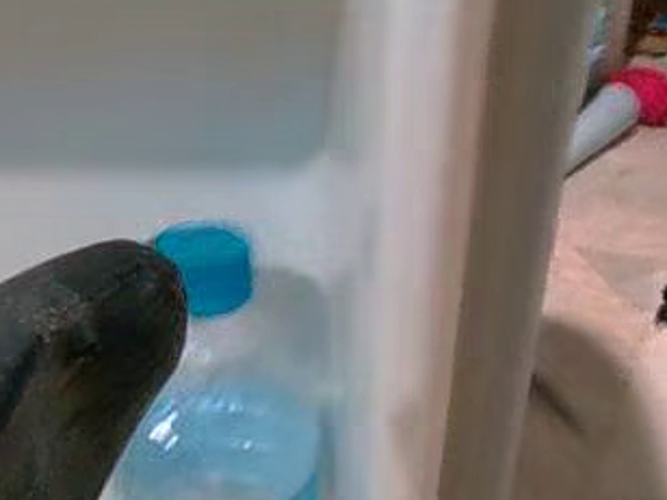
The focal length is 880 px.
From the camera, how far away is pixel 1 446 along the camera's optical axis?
64 millimetres

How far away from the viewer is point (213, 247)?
0.761 feet

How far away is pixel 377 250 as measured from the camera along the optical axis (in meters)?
0.215

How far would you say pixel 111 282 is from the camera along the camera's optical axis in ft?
0.280

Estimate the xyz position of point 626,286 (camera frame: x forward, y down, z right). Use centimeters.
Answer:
(104.2, 4.3, 34.8)

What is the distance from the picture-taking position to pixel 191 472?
277mm

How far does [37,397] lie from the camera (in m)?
0.070

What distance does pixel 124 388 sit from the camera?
8.8 centimetres

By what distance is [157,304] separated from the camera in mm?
94

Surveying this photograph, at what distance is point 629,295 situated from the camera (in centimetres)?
103.2
